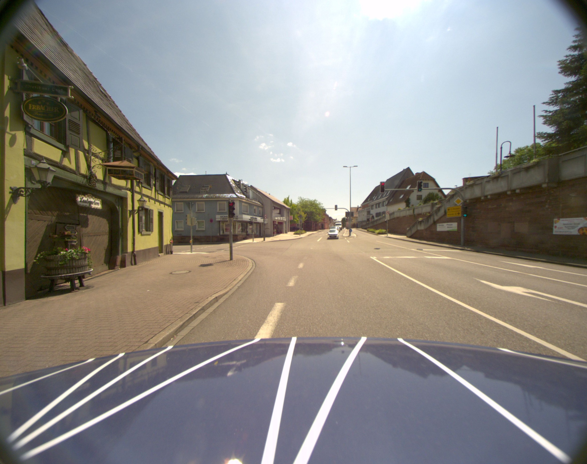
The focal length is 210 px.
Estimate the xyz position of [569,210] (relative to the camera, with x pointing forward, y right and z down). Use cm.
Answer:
(1064, 1420, -123)

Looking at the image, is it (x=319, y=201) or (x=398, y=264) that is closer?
(x=398, y=264)

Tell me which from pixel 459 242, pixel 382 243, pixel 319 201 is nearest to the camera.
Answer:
pixel 459 242

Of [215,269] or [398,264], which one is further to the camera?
[398,264]

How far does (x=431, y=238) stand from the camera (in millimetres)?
24173

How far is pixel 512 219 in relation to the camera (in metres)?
13.9

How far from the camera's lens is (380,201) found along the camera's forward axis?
196 ft

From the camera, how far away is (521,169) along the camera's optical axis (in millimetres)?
12406

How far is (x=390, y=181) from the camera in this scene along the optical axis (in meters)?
64.0

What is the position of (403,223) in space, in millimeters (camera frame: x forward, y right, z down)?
(37902, 20097, -2039)

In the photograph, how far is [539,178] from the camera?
11.5 meters

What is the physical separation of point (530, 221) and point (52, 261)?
2215 cm

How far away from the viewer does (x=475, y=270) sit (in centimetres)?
843

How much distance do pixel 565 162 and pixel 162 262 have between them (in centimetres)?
2246

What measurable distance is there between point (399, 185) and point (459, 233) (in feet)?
136

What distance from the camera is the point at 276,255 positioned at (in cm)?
1470

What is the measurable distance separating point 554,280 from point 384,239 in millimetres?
24743

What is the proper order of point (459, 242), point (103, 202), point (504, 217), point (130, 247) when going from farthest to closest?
1. point (459, 242)
2. point (504, 217)
3. point (130, 247)
4. point (103, 202)

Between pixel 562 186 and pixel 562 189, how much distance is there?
11 cm

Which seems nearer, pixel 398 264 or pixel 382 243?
pixel 398 264

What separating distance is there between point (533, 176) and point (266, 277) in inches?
632

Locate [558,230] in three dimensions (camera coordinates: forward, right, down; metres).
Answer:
(11.11, 14.24, -0.21)

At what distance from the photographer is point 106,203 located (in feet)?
28.2
